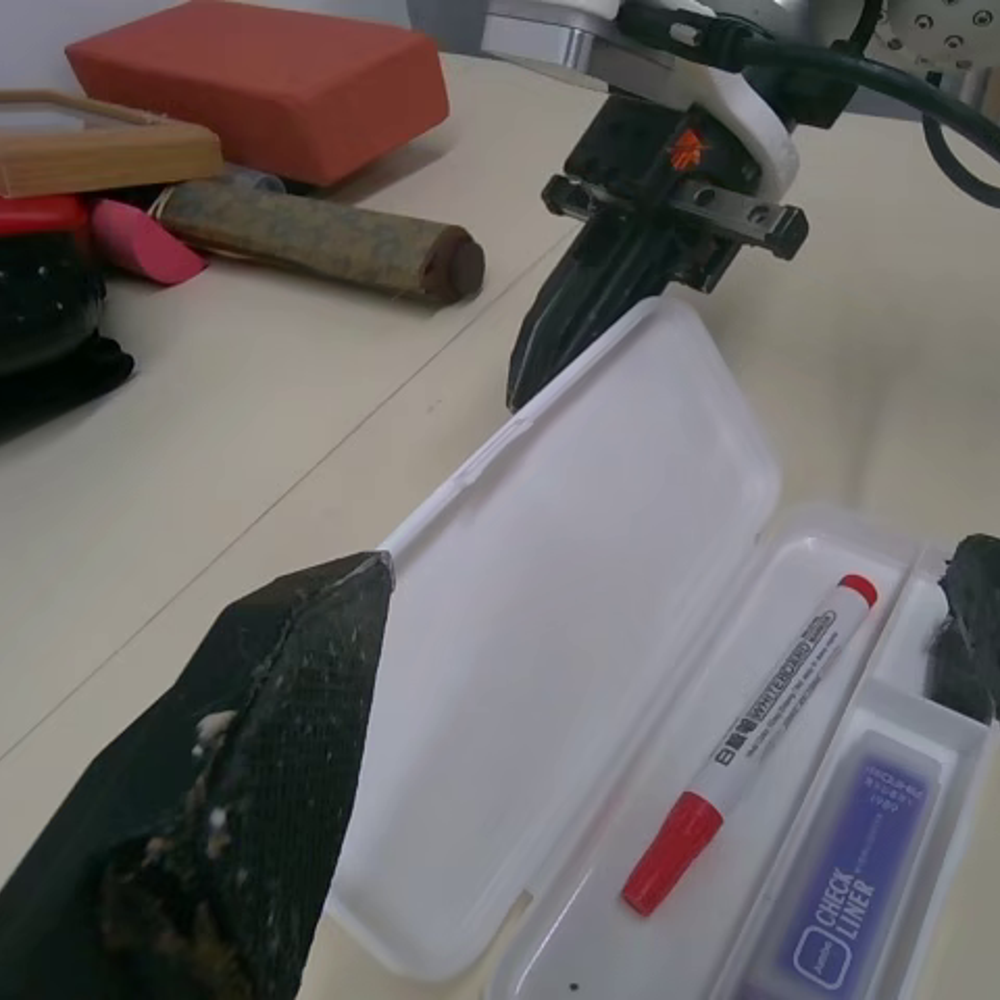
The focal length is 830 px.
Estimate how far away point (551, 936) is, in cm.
20.2
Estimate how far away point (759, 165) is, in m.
0.244
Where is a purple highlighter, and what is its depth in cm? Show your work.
Position in the image: (842, 894)
Edge pixels: (797, 860), (901, 902)
Apparent size = sqrt((901 - 797)^2 + (902 - 860)^2) = 112 px
Actual size: about 2.7 cm
Distance = focal length * actual size / apparent size = 830 * 2.7 / 112 = 20.0 cm
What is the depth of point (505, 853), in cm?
20.1
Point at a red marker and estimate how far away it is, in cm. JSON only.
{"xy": [721, 782], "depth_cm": 22.6}
